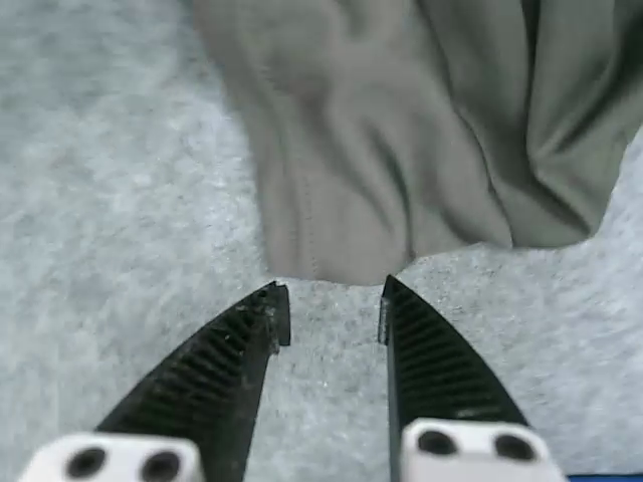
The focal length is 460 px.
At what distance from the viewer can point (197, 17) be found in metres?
0.132

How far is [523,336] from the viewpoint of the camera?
0.616ft

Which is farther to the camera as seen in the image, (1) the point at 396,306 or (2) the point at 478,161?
(2) the point at 478,161

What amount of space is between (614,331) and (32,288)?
0.755ft

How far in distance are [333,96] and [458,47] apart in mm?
40

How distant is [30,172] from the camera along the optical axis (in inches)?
5.94

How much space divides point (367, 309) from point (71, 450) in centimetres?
12.1

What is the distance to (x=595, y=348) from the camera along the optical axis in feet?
0.633

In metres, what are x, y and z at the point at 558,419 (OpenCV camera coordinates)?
(0.111, 0.085, 0.210)

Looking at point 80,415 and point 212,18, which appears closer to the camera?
point 212,18

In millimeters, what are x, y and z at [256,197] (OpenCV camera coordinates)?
(-20, -13, 157)

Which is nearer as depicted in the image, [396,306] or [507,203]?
[396,306]

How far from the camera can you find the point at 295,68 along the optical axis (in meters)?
0.137

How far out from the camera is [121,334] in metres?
0.178

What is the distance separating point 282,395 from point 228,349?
9.9 centimetres

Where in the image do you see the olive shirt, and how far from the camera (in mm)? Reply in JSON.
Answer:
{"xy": [382, 151], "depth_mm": 150}

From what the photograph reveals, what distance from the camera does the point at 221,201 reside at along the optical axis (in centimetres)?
15.8

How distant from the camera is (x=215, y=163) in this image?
5.99 inches
